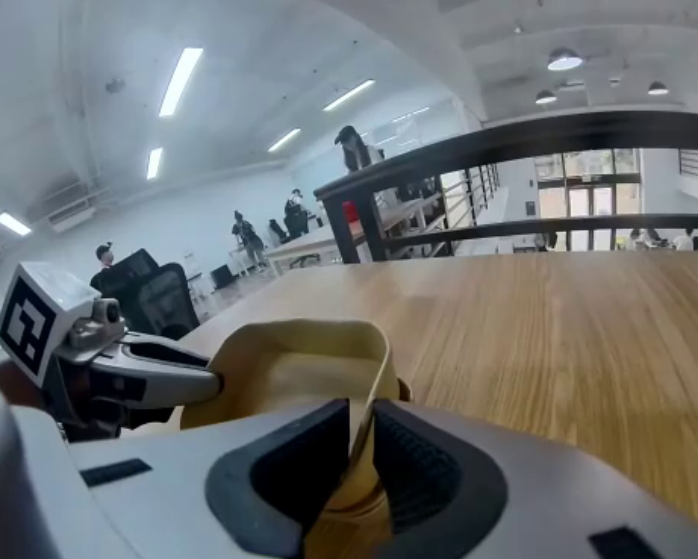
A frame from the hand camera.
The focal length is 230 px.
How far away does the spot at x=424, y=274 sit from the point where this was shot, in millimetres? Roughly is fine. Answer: roughly 465mm
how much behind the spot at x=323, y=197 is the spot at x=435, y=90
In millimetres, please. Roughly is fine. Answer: roughly 2979mm
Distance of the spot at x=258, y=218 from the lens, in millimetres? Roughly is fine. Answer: roughly 6093mm
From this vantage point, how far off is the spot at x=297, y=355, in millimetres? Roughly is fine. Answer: roughly 210mm
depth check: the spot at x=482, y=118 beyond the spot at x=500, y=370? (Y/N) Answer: Y
